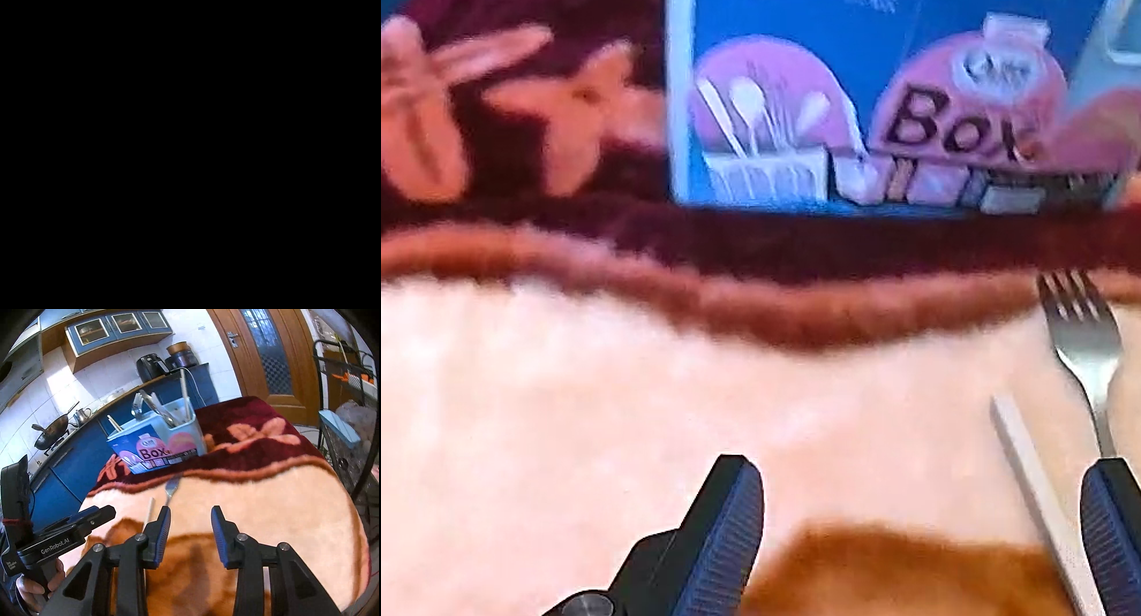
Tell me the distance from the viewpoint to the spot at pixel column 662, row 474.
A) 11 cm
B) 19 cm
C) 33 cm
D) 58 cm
B
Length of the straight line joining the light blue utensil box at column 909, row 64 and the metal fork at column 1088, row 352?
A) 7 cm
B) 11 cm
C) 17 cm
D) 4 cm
B
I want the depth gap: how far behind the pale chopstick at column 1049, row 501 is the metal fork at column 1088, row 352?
3 cm.
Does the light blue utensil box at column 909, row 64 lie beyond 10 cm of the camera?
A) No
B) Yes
B
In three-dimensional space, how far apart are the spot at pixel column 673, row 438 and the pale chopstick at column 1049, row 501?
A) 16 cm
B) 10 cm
B
